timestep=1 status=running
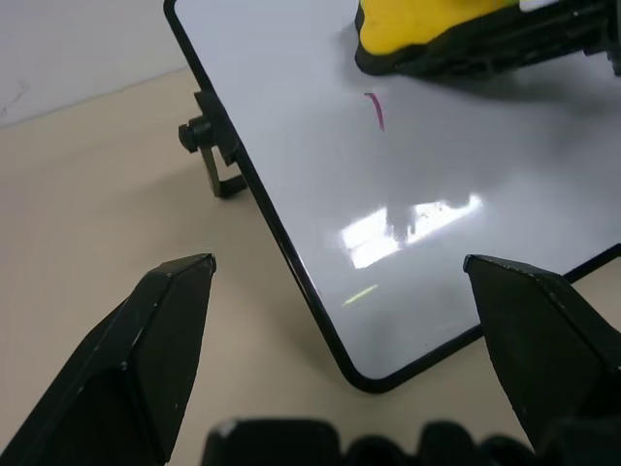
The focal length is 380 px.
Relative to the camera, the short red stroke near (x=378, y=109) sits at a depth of 173 mm.
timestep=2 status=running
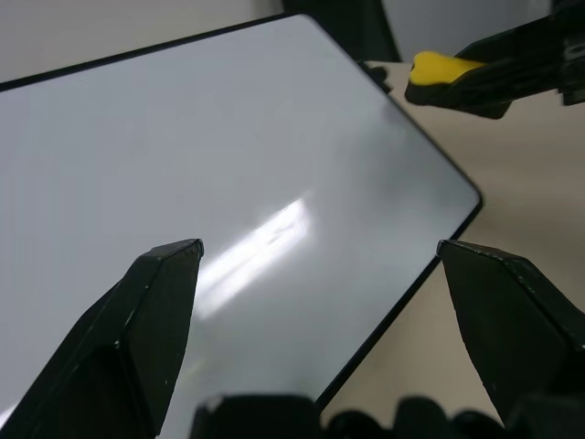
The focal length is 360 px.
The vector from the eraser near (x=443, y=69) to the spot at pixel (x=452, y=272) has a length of 169 mm.
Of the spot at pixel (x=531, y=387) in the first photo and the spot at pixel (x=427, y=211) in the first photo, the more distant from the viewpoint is the spot at pixel (x=427, y=211) in the first photo.
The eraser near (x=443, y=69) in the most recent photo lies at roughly 220 mm from the camera.
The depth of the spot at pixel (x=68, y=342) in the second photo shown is 60 mm.
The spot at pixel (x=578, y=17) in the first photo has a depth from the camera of 143 mm.
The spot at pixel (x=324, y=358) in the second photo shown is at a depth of 150 mm.
